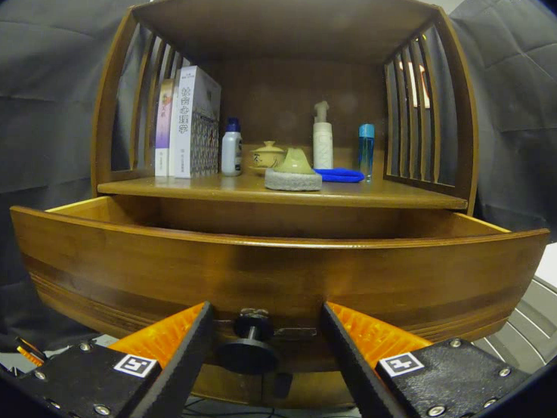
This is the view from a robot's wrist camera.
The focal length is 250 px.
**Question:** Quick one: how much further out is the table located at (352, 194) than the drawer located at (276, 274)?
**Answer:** 6.2 inches

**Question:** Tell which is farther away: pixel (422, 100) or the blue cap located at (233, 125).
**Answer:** The blue cap located at (233, 125)

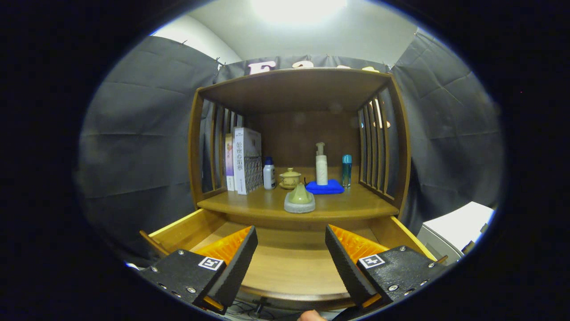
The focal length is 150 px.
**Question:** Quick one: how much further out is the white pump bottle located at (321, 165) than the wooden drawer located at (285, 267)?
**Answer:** 11.5 inches

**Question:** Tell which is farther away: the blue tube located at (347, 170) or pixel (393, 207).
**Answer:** The blue tube located at (347, 170)

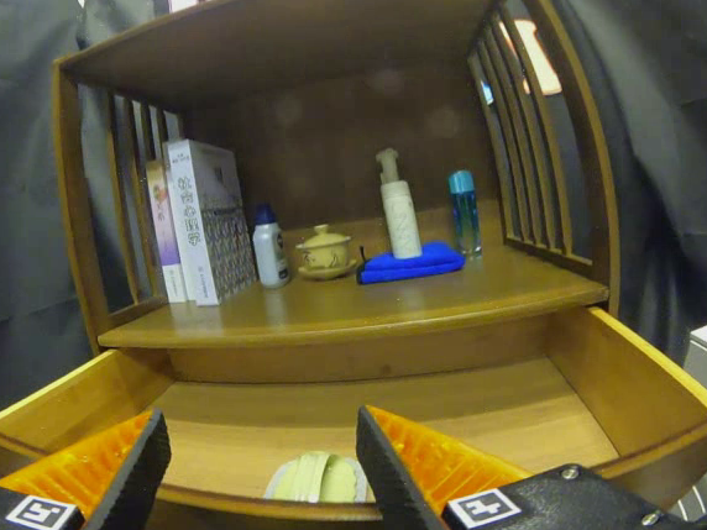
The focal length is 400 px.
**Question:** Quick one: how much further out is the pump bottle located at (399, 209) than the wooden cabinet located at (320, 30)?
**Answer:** 6.5 inches

